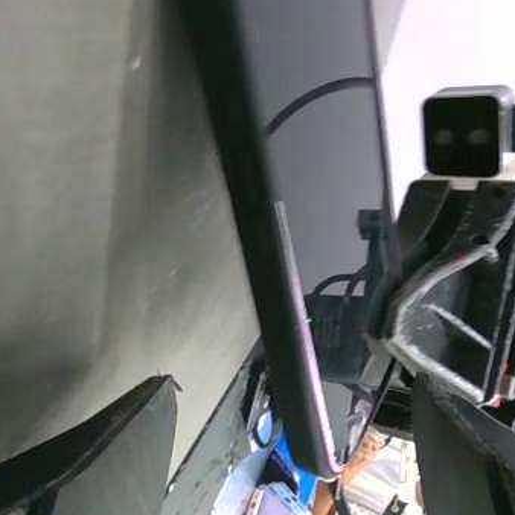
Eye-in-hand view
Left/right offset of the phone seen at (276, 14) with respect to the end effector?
Left: 3 mm
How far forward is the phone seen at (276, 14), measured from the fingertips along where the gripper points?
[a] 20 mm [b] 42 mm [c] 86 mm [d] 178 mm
b
